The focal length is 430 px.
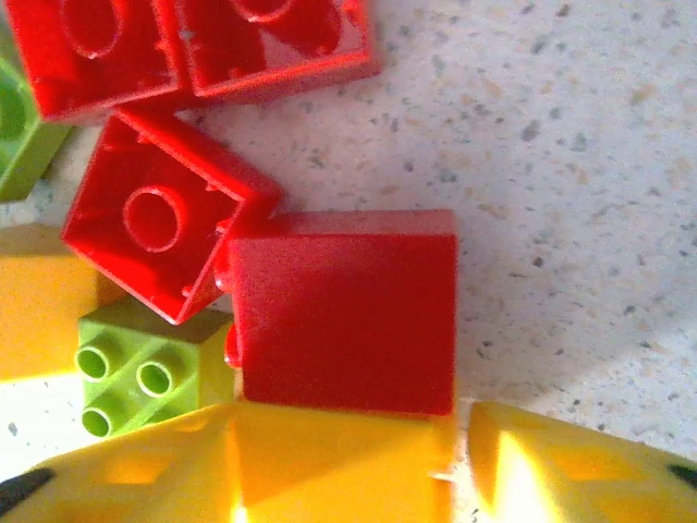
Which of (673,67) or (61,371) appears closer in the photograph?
(673,67)

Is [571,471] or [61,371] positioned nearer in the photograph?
[571,471]

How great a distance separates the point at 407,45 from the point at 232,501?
97mm

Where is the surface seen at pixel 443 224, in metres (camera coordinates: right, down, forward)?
(0.016, -0.007, 0.075)

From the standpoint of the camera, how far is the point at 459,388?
10.4 cm

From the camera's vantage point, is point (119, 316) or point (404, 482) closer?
point (404, 482)

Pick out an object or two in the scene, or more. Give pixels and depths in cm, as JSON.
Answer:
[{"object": "red brick", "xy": [343, 309], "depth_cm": 7.2}]

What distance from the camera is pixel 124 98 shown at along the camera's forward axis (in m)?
0.078

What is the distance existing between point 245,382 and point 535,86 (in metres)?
0.081

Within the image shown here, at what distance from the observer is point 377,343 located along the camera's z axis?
0.072m

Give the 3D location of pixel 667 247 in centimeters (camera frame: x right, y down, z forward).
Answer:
(6.6, -0.4, 8.7)

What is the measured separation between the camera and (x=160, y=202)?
0.288 ft

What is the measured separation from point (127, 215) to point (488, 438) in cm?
8.2

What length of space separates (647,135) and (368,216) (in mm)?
57

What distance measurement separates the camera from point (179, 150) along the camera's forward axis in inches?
3.12

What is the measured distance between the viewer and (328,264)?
0.232 feet

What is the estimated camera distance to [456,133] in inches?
3.55

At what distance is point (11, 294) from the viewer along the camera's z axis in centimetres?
9.2
